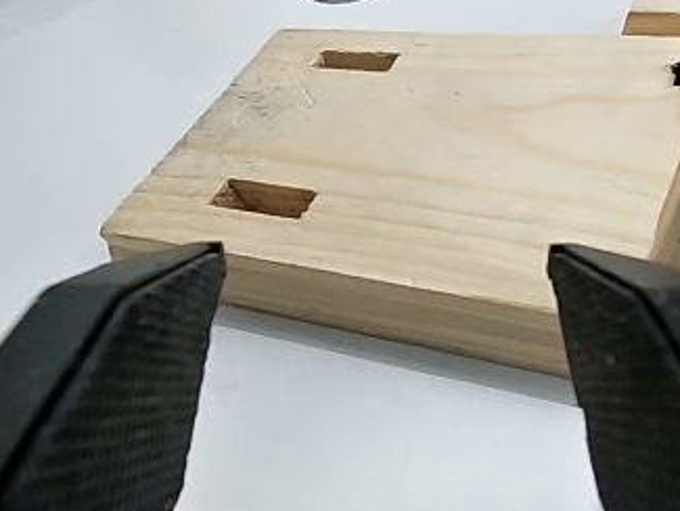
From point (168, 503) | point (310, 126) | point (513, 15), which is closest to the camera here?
point (168, 503)

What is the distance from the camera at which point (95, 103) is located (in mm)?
324

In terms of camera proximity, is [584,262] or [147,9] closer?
[584,262]

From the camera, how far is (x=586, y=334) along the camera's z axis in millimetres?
86

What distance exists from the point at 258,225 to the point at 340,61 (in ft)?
0.315

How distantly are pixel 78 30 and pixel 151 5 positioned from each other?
47 mm

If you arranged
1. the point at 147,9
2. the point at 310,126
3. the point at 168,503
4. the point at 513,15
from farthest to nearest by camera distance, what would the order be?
the point at 147,9, the point at 513,15, the point at 310,126, the point at 168,503

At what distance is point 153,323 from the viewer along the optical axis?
0.077 metres

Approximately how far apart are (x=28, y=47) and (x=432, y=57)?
0.929ft

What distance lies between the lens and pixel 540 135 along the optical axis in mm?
190

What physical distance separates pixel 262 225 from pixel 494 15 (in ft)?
0.600

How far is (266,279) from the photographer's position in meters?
0.186

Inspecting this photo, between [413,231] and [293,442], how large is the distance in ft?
0.209

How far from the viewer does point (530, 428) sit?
15.5cm

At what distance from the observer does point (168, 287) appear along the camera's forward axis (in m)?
0.080

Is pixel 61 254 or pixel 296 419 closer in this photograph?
pixel 296 419

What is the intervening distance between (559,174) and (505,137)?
0.080ft

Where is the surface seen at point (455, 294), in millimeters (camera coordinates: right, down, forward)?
(29, 10, 156)

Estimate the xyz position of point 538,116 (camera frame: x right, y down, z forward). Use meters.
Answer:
(0.064, -0.045, 0.196)

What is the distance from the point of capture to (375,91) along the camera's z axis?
226mm

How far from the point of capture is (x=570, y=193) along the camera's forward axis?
0.559 feet

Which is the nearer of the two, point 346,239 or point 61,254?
point 346,239

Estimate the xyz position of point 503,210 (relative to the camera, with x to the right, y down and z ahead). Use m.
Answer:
(0.045, -0.012, 0.172)
